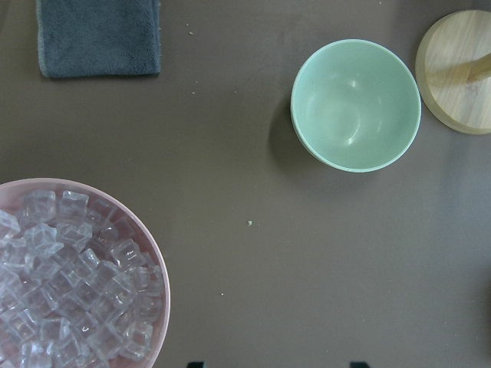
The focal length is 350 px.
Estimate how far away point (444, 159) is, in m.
0.42
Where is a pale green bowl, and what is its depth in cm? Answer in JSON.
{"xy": [357, 103], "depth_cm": 39.8}
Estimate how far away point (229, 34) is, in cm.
40.2
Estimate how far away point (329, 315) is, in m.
0.40
